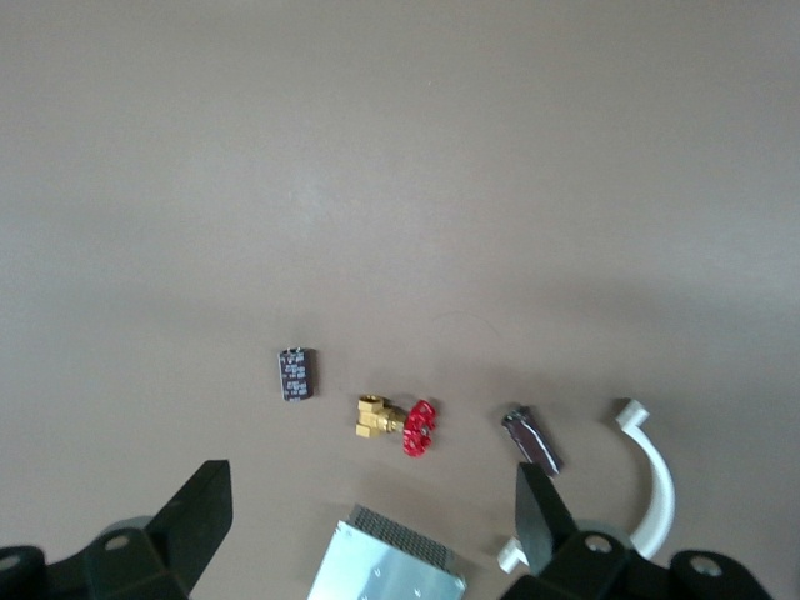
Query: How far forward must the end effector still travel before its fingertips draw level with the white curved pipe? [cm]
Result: 24.3 cm
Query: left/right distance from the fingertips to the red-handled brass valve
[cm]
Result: Right 0.4 cm
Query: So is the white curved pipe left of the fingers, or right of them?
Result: Right
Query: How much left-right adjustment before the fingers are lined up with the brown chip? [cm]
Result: Right 12.4 cm
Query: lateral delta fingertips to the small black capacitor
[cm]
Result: Left 9.3 cm
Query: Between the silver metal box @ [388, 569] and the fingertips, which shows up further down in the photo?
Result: The silver metal box @ [388, 569]
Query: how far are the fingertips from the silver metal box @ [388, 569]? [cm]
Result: 34.3 cm
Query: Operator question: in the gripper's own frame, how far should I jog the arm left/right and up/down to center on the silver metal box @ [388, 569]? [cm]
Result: Left 0.5 cm and down 21.0 cm
